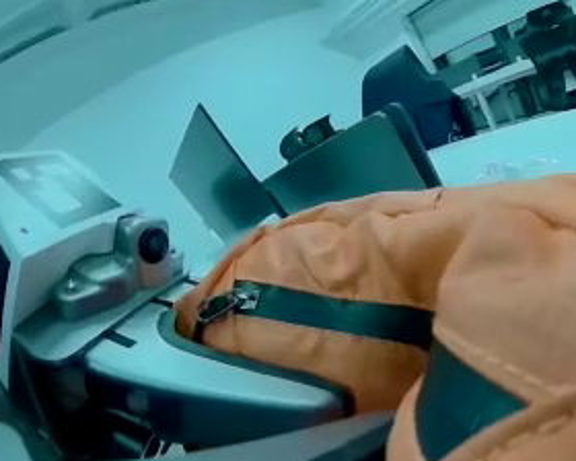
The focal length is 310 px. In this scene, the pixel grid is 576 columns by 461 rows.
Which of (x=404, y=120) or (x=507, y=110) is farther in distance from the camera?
(x=507, y=110)

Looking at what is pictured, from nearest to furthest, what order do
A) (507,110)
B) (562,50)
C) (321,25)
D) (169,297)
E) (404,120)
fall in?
(169,297) < (404,120) < (562,50) < (507,110) < (321,25)

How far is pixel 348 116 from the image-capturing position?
3531 millimetres

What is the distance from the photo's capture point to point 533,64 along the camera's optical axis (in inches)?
65.80

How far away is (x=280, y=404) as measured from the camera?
0.11 m

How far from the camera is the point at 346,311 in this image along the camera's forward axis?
0.412 feet

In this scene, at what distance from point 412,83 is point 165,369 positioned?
4.184 ft

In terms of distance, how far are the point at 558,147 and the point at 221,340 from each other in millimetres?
731

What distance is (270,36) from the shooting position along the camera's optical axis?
335.4 centimetres

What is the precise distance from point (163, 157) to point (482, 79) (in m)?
3.11

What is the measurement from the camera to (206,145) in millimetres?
753

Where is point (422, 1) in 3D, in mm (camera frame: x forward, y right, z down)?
(2865, 1243, -2640)

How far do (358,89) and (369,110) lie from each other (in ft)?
8.39

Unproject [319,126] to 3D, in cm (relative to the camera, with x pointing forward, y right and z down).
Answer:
(215.8, 18.9, -71.7)

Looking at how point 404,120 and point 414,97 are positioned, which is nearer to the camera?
point 404,120

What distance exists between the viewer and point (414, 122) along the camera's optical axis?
3.885 ft

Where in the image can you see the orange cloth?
[554, 377]

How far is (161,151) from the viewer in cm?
289.3
